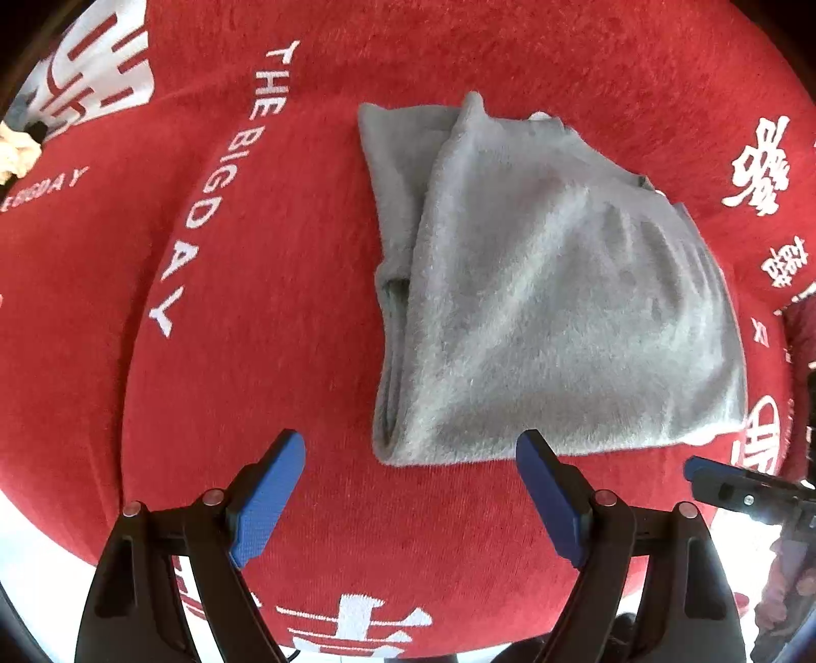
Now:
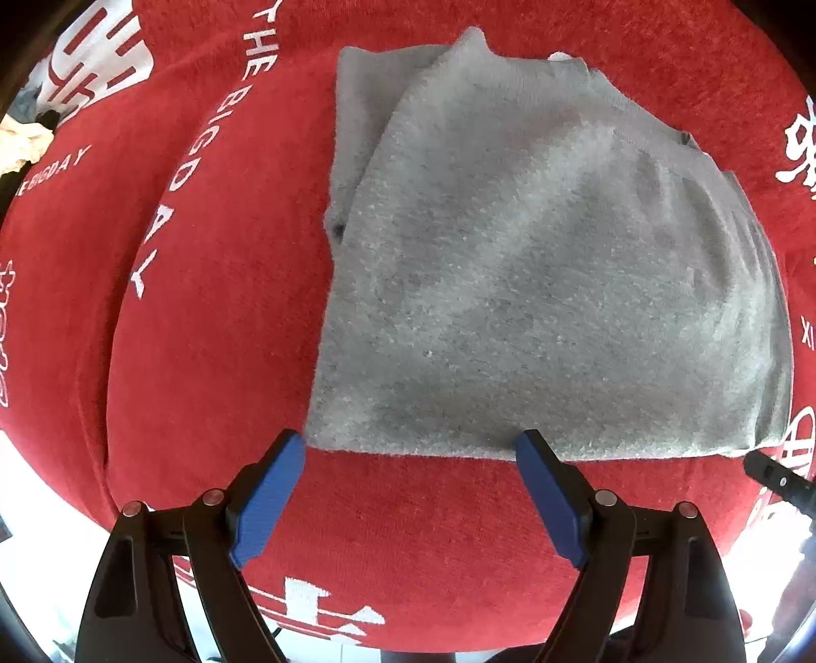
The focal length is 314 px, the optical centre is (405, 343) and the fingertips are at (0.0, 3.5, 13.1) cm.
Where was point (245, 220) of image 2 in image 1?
[289, 265]
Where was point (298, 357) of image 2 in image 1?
[357, 387]
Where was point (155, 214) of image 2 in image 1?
[172, 250]
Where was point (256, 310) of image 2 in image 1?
[310, 347]
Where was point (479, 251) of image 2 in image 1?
[504, 301]
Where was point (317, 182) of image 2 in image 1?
[355, 233]
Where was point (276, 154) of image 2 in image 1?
[307, 201]
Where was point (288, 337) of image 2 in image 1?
[346, 370]
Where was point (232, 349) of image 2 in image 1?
[287, 383]
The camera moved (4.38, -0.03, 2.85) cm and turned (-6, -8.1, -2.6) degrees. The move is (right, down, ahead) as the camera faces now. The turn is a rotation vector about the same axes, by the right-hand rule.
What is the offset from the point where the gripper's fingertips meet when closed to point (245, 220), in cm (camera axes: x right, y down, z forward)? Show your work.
Match in image 1: (289, 265)
Lens distortion: too large to triangulate
Depth ≈ 14.5 cm
Right of the camera ≈ -8.7 cm
Down from the camera ≈ -6.7 cm
Offset = (right, down, depth) - fingertips = (-8.7, -6.7, 14.5) - (0.0, 3.5, 13.1) = (-8.7, -10.2, 1.4) cm
Between the fingers? no
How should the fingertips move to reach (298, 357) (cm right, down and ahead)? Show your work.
Match in image 1: (357, 387)
Lens distortion: small
With the camera's turn undone = (357, 387) rotated by (6, 8.1, 2.6) degrees = (401, 352)
Shift in x = 401 - 298 = 103 px
Pixels from centre = 401 - 405 = -4 px
Depth = (focal length · move right - pixels from centre · move ahead) / shift = (314 · 4.38 - (-4) · 2.85) / 103 = (1375.32 - (-11.4)) / 103 = 1386.72 / 103 = 13.5 cm
Right of the camera ≈ -4.8 cm
Down from the camera ≈ 0.6 cm
Offset = (right, down, depth) - fingertips = (-4.8, 0.6, 13.5) - (0.0, 3.5, 13.1) = (-4.8, -2.9, 0.4) cm
Between the fingers? no
